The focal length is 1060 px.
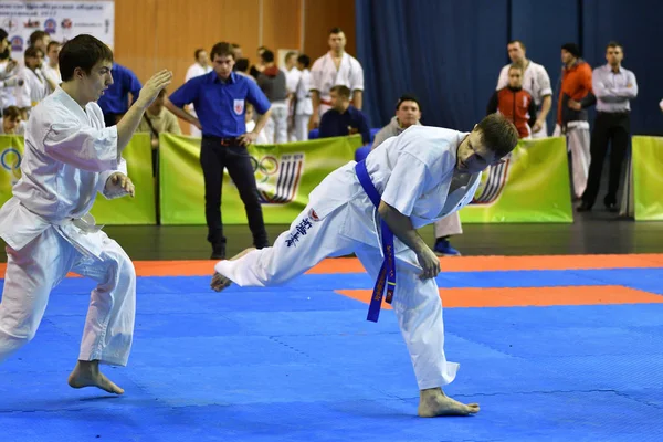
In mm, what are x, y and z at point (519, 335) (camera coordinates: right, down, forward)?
(1083, 657, 6090)

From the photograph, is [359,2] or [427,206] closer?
[427,206]

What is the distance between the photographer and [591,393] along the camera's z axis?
4.71m

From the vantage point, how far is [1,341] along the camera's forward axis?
4105 millimetres

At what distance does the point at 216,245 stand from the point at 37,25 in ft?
32.0

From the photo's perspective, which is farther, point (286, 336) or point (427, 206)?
point (286, 336)

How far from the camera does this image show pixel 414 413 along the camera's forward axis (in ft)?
14.3

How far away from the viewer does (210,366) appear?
17.2 feet

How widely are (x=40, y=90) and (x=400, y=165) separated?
9.33 m

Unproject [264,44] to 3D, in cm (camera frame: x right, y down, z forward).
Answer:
(-124, -327, 1964)

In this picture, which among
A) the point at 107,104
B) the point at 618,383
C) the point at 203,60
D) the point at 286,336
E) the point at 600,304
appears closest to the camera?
the point at 618,383

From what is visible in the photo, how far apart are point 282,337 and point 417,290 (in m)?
1.83

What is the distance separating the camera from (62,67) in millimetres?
4129

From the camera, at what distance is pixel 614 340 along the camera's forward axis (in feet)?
19.5

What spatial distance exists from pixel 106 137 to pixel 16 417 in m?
1.18

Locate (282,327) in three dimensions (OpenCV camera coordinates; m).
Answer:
(-0.29, 0.63, 6.28)

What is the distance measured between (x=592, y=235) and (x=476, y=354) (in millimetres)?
5897

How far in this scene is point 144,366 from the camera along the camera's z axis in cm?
521

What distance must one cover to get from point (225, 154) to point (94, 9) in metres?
9.60

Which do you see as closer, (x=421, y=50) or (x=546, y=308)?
(x=546, y=308)

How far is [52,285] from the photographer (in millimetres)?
4250

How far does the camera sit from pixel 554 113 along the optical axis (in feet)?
64.3

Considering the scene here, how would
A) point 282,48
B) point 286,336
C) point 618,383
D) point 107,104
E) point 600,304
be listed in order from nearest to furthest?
point 618,383 → point 286,336 → point 600,304 → point 107,104 → point 282,48
